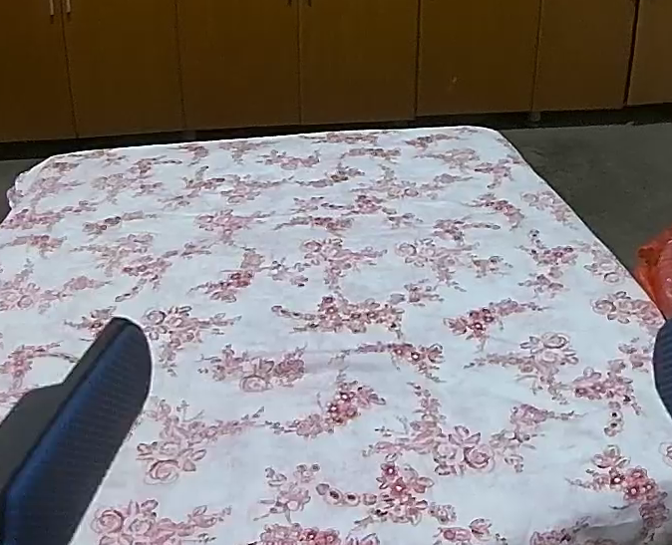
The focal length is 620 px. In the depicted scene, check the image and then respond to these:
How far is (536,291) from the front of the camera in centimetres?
44.1

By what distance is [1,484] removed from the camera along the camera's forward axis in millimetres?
74

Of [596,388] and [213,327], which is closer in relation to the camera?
[596,388]

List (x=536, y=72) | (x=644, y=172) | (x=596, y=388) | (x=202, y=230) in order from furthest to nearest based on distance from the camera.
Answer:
1. (x=536, y=72)
2. (x=644, y=172)
3. (x=202, y=230)
4. (x=596, y=388)

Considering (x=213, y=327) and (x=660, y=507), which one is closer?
(x=660, y=507)

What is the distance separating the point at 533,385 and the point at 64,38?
5.925 ft

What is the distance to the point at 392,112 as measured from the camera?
1.934 meters

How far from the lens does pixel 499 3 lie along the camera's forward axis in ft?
5.755

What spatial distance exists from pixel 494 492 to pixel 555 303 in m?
0.178

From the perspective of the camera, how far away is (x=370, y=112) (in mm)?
1925

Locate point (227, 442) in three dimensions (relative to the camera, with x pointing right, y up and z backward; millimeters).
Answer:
(-62, -97, -334)

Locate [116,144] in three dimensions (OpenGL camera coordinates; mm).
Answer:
(-734, 395, -1907)

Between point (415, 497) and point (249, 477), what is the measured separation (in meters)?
0.086

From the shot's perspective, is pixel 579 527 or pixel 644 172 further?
pixel 644 172

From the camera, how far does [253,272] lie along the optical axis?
1.566 feet

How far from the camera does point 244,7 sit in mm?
1692

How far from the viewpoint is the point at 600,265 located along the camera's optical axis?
46.4cm

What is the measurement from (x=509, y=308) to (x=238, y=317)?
19.2cm

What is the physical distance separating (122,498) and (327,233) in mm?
295

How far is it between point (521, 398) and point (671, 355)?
0.858 ft

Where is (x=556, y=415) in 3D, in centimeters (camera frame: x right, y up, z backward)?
(12.6, -8.8, -33.8)

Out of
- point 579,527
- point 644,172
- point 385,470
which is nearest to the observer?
point 579,527

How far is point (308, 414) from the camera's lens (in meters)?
0.352
